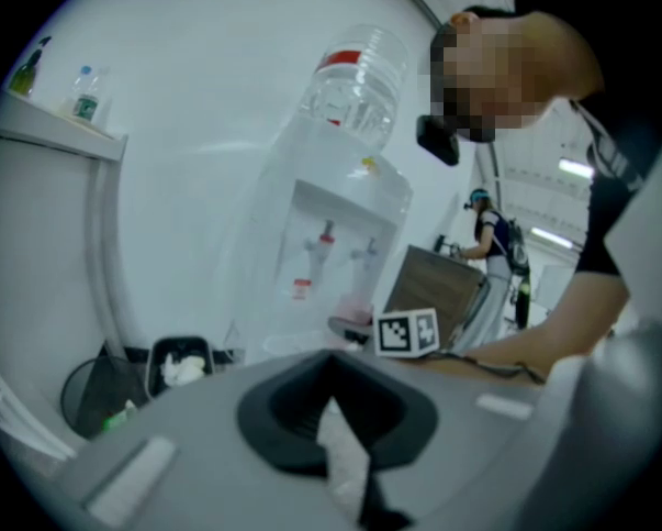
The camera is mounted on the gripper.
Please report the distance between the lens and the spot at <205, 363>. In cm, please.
44.0 centimetres
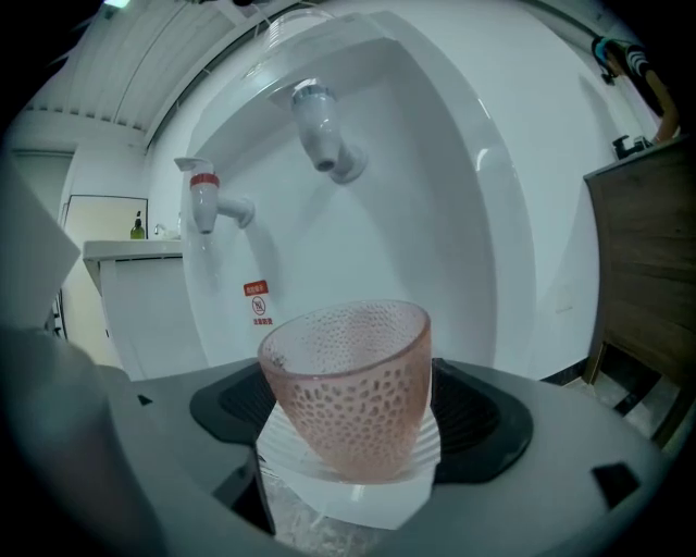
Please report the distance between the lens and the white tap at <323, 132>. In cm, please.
6.4 centimetres
